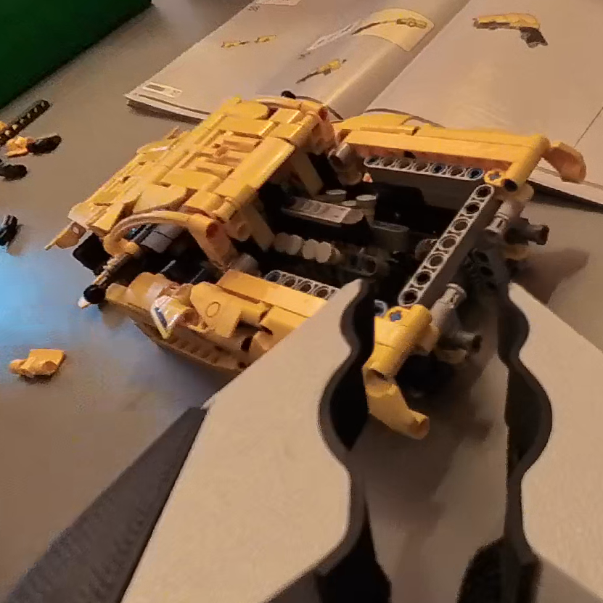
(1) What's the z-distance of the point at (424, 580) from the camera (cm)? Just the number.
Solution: 16.2
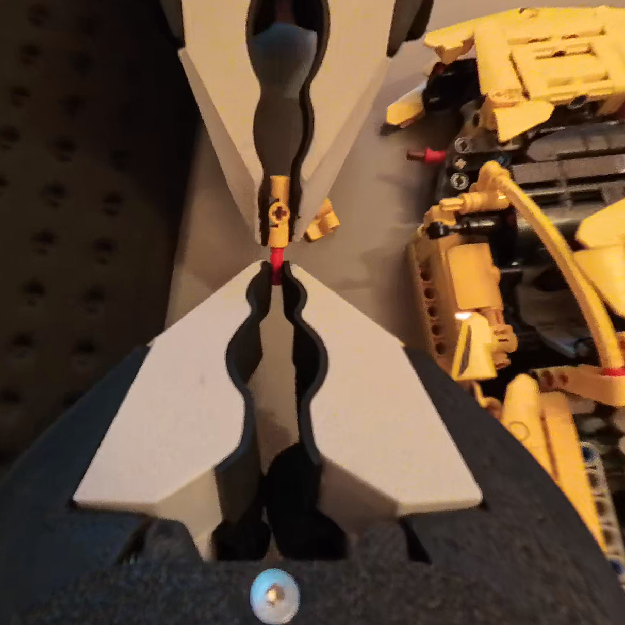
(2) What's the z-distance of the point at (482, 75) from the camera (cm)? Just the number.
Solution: 16.7
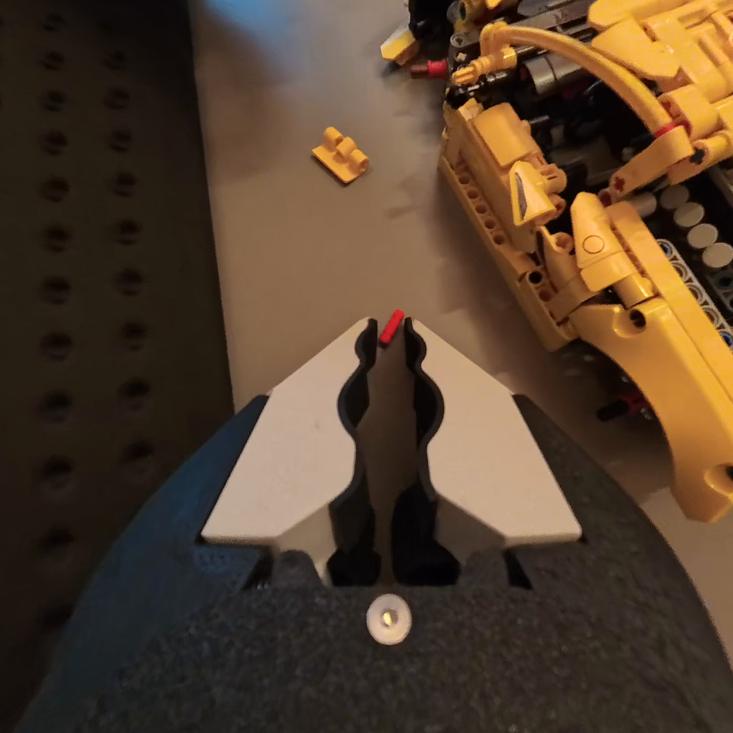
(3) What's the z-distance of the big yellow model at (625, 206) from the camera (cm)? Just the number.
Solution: 10.7
